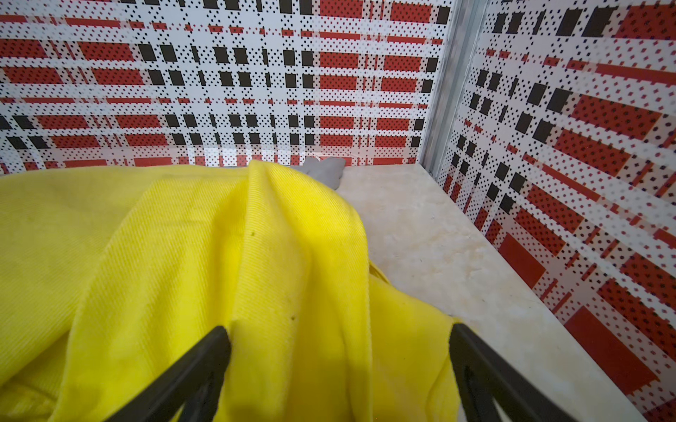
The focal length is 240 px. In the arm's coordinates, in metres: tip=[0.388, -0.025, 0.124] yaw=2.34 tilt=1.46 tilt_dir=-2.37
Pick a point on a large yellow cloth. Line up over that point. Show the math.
Large yellow cloth: pixel (142, 257)
Spot straight below the gripper: (334, 402)
Gap right in the picture ~ -0.096 m
Gap up in the picture ~ 0.033 m
Picture right, in the arm's axes = (cos(yaw), sin(yaw)) = (cos(2.34), sin(2.34)) = (-0.696, 0.718)
Picture up, in the arm's axes = (-sin(yaw), cos(yaw)) = (-0.718, -0.696)
Move = gap right * picture right + gap up * picture up = -0.096 * (-0.696, 0.718) + 0.033 * (-0.718, -0.696) = (0.043, -0.092) m
New position = tip + move = (0.388, -0.025) + (0.043, -0.092) = (0.431, -0.117) m
Length of the move = sqrt(0.043**2 + (-0.092)**2) = 0.102 m
Already lined up (within 0.02 m)? 0.102 >= 0.02, so no
